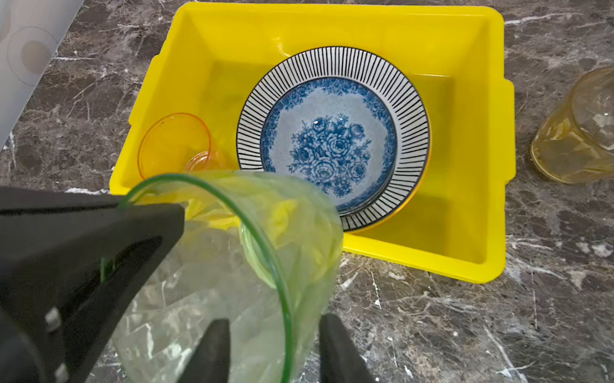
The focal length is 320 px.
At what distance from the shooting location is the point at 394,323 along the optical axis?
1.139 feet

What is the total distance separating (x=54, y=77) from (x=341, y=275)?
0.562m

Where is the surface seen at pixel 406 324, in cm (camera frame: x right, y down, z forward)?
(9.6, 12.1, 34.6)

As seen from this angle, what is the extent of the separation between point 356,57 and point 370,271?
224 millimetres

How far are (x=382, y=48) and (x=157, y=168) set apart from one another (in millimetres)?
302

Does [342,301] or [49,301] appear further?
[342,301]

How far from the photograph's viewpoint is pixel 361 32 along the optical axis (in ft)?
1.163

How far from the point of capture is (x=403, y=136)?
349 millimetres

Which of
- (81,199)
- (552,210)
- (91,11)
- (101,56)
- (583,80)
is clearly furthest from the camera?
(91,11)

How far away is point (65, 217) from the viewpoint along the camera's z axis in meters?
0.093

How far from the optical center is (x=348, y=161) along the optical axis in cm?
31.4

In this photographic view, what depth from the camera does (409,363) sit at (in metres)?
0.338

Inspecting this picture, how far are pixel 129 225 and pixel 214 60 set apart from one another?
40.1 cm

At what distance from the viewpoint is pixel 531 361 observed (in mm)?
329

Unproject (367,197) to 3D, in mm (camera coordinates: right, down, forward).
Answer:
(47, 3, 261)

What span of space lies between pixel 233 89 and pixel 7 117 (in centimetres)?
44.8

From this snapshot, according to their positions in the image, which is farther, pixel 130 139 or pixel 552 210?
pixel 552 210

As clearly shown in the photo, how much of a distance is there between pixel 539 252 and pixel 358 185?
0.199 m

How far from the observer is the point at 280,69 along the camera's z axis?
14.43 inches

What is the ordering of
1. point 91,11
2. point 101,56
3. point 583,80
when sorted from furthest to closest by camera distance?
point 91,11
point 101,56
point 583,80

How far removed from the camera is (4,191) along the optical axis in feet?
0.294

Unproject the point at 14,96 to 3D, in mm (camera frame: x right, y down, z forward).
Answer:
(-538, -162, 516)

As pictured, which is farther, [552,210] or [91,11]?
[91,11]
